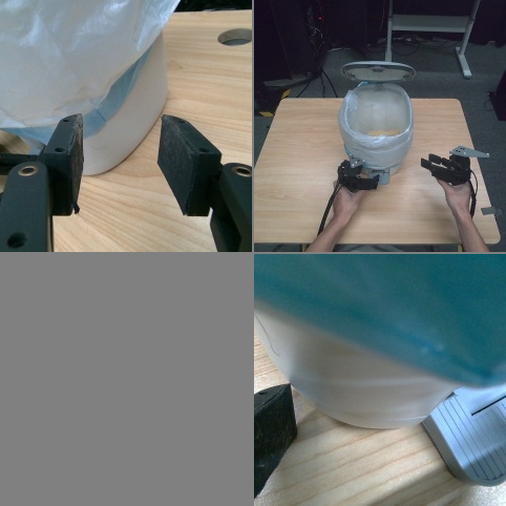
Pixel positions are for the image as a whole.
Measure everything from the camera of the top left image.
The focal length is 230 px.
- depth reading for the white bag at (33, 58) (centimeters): 11.9
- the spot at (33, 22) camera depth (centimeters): 10.9
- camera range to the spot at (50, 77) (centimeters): 12.9
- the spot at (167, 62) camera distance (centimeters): 35.1
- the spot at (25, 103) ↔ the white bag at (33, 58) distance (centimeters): 3.4
